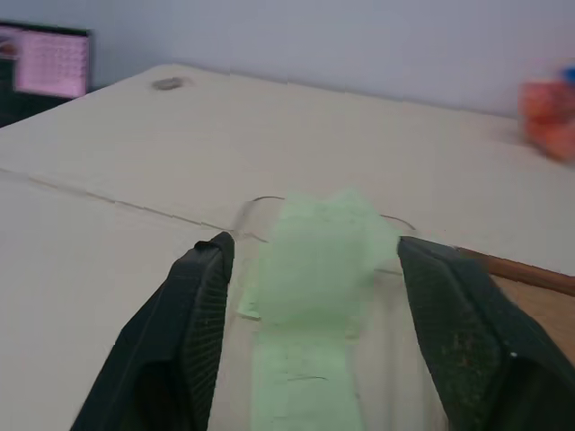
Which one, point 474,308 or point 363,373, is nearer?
point 474,308

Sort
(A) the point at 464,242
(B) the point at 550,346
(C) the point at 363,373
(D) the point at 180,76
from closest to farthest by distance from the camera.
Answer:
(B) the point at 550,346 → (C) the point at 363,373 → (A) the point at 464,242 → (D) the point at 180,76

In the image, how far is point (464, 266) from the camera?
0.07 m

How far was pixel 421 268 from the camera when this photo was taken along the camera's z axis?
0.09m

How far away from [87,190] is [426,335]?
0.30 m

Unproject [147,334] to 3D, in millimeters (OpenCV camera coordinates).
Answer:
(-24, 21, 61)

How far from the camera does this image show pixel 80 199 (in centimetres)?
28.4

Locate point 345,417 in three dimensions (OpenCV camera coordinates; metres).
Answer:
(0.026, 0.093, 0.161)

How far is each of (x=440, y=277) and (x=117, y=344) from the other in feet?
0.21

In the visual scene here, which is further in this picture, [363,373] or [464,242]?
[464,242]

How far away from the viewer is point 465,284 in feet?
0.23

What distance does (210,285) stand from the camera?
0.248ft

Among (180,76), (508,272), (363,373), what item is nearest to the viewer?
(363,373)

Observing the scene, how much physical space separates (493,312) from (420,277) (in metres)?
0.03

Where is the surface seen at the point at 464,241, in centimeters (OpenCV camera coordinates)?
(14.4, 2.1, 28.7)

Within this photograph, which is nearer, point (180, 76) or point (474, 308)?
point (474, 308)

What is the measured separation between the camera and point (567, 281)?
24.3cm

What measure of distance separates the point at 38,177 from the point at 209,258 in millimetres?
301

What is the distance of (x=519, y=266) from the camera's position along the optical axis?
9.82 inches

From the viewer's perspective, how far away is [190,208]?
0.939 feet

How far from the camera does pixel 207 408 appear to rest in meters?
0.07

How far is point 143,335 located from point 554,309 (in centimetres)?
25.6

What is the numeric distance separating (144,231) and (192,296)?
8.54 inches
